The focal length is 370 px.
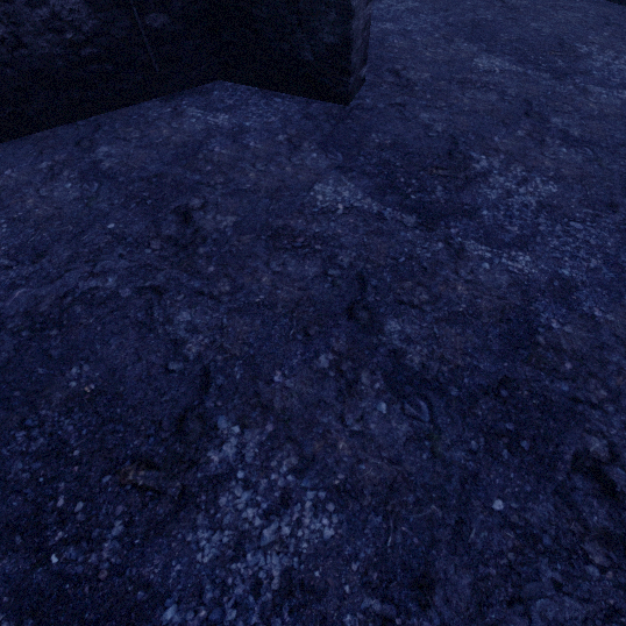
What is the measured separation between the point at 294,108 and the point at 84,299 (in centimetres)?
294

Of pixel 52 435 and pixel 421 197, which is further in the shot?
pixel 421 197

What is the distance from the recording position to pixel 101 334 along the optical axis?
8.30 ft

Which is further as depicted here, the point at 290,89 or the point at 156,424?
the point at 290,89

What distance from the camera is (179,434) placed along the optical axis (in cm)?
214

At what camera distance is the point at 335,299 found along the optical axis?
263cm

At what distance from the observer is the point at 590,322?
2449 mm

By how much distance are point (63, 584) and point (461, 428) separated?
2087 mm

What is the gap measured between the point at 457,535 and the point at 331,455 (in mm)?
725

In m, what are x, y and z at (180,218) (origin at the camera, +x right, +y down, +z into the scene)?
(-1.09, -0.79, 3.15)

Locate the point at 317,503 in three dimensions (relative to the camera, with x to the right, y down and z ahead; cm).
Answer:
(3, 97, 192)

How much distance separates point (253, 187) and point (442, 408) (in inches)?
95.8

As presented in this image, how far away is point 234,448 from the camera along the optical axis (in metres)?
2.08

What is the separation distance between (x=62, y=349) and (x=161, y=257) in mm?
901

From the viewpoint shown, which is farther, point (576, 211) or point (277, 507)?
point (576, 211)

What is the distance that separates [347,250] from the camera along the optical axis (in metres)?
2.89

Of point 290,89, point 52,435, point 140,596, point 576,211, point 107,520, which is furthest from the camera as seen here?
point 290,89

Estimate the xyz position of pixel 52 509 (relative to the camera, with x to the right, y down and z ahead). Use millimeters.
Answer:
(-1299, 983, 1959)

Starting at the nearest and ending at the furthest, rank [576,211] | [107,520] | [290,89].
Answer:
[107,520]
[576,211]
[290,89]

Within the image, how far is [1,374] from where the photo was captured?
2.39 meters

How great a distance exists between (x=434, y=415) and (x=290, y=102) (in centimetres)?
372

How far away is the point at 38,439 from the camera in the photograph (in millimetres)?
2159

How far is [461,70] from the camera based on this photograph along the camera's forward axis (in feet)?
15.0
